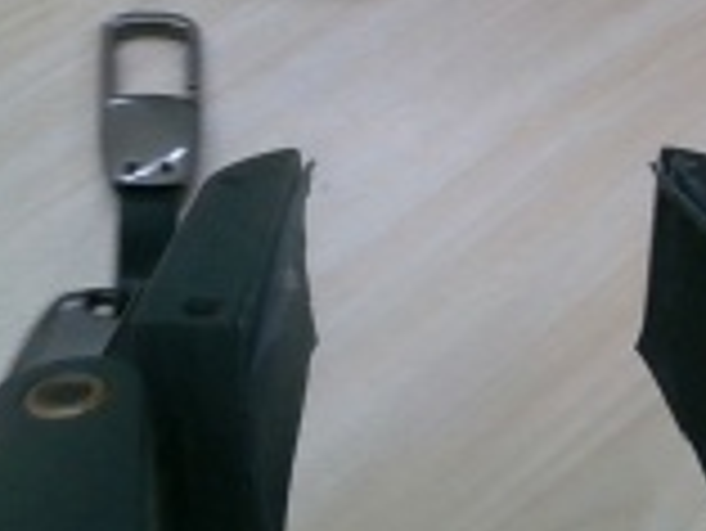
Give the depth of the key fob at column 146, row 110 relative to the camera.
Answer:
20.1 cm
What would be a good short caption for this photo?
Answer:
Metal clip with dark strap beside a gripper
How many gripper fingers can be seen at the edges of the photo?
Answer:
There are two gripper fingers in view.
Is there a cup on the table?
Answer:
No, there isn't a cup in view.
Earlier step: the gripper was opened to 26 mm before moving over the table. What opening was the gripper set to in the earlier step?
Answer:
26 mm
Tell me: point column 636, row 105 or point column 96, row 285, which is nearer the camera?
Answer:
Point column 96, row 285
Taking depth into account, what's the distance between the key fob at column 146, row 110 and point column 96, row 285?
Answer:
3.7 cm
